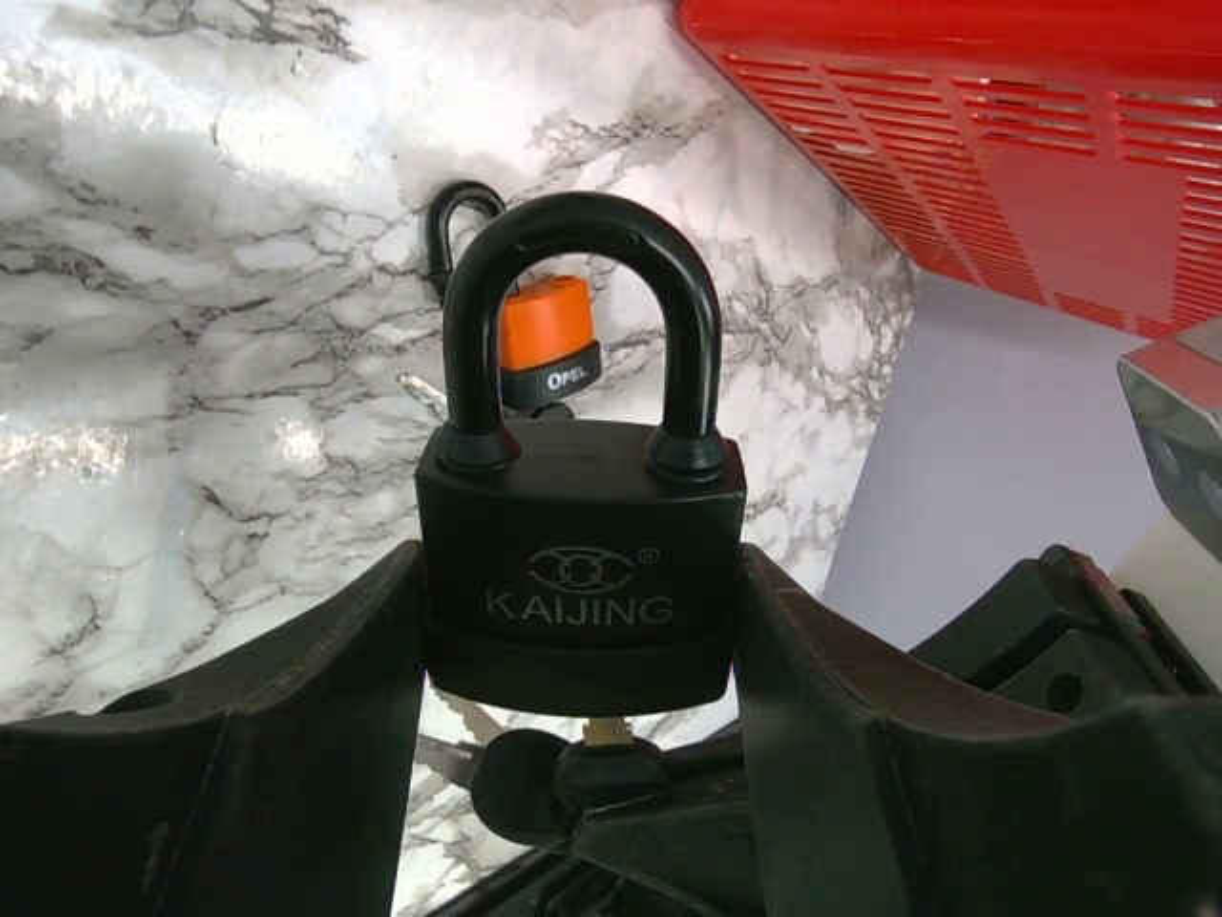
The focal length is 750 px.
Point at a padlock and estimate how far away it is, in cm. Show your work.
Location: (579, 535)
Edges: (580, 193), (580, 715)
Size in pixels = 715 - 193 = 522 px
True size ≈ 8.4 cm
Depth = focal length * true size / size in pixels = 750 * 8.4 / 522 = 12.1 cm
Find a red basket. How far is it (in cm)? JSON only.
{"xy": [1028, 144], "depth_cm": 27.1}
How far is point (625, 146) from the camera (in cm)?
30.9
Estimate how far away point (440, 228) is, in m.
0.247
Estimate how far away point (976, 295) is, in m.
0.654
